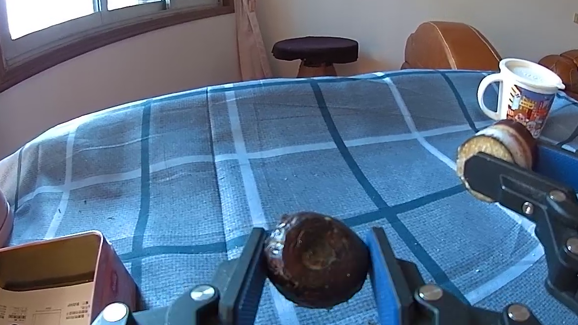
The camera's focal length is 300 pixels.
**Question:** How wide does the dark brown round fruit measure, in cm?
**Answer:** ~3.7cm

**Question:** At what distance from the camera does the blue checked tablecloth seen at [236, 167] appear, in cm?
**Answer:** ~28.1cm

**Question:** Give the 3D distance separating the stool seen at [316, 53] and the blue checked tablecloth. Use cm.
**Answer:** ~175.8cm

